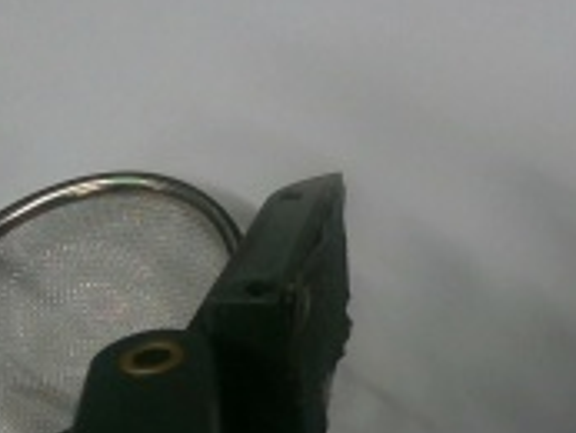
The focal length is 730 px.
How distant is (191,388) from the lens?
2.64 inches

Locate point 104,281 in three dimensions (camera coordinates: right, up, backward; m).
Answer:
(-0.041, -0.015, -0.176)

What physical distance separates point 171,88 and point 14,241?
55mm

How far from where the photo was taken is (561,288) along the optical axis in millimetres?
151

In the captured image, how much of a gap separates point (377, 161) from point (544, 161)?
4.0 cm

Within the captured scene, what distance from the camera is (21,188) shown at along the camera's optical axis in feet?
0.637

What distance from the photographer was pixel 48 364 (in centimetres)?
16.9

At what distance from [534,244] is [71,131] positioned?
0.121 m

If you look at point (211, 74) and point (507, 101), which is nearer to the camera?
point (507, 101)

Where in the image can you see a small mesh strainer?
[51, 304]

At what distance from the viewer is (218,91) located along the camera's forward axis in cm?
19.4

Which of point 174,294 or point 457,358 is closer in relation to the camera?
point 457,358

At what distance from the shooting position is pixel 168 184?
17.4cm

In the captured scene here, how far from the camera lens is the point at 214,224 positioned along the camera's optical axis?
0.172m

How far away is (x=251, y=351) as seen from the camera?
74 millimetres

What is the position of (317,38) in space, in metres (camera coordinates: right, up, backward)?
(0.009, 0.048, -0.194)

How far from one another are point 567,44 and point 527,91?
18mm

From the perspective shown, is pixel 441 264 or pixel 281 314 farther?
pixel 441 264
